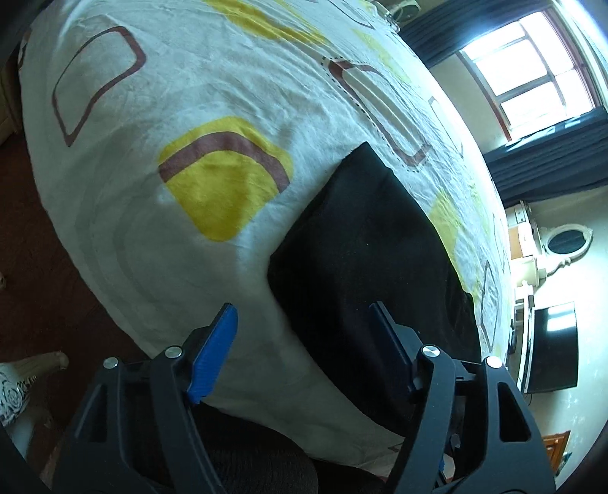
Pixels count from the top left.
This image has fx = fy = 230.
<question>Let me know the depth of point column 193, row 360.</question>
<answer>6.6 centimetres</answer>
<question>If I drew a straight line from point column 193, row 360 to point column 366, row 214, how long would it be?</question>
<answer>15.6 centimetres</answer>
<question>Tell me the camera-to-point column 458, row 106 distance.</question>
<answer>208.2 centimetres</answer>
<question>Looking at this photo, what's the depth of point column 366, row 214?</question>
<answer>17.9 centimetres</answer>
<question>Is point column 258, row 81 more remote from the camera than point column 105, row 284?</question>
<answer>yep</answer>
